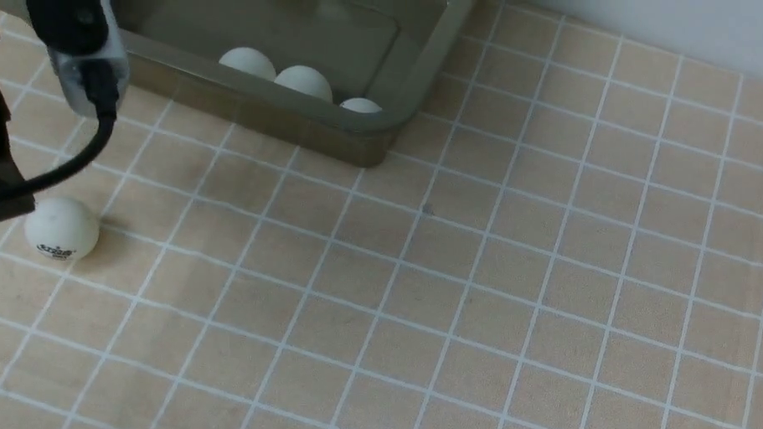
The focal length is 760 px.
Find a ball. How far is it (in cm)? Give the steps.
Location: (60, 224)
Edges: (48, 256), (76, 200)
Size in pixels = √((76 − 48)² + (256 − 200)²) = 63 px
Actual size ≈ 3.8 cm
Depth = focal length × actual size / size in pixels = 760 × 3.8 / 63 = 45.8 cm
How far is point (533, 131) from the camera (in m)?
0.549
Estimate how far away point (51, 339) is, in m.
0.461
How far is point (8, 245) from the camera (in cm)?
48.2
